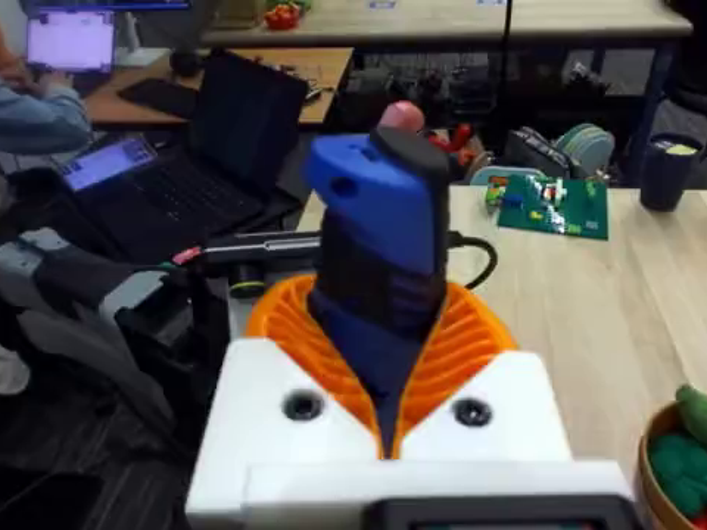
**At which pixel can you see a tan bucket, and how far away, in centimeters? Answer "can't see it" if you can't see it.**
<657, 440>, 43.7 cm

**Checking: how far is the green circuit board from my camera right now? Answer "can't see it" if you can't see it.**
87.0 cm

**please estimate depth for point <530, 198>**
88.9 cm

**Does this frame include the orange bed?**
No

